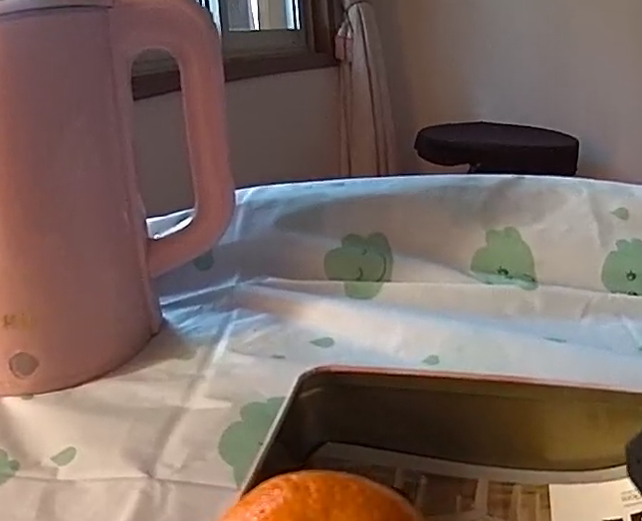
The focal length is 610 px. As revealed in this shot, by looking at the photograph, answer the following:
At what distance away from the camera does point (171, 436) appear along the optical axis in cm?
25.9

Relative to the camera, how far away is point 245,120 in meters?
1.817

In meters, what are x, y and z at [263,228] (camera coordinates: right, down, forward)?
(-0.039, -0.023, 0.416)

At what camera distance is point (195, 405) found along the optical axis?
0.931 feet

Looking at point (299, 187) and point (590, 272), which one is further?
point (299, 187)

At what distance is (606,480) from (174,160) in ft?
4.764

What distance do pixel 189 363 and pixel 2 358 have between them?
4.17 inches

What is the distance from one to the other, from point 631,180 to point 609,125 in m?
0.246

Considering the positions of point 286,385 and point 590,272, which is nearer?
point 286,385

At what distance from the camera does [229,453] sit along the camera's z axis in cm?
24.6

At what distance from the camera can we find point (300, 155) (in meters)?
2.137

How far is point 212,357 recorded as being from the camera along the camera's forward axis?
32.9cm

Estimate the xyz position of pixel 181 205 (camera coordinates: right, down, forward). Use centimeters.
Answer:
(-36.1, -15.2, 157.0)

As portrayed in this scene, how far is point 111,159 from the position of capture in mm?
317

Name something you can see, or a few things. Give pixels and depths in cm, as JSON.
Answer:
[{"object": "tray", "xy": [440, 413], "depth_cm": 22.2}, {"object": "white cloth", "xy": [62, 452], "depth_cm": 25.3}]

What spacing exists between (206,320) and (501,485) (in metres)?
0.218

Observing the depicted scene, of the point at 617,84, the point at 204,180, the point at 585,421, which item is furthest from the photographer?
the point at 617,84

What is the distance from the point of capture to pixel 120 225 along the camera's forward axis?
32.8 cm
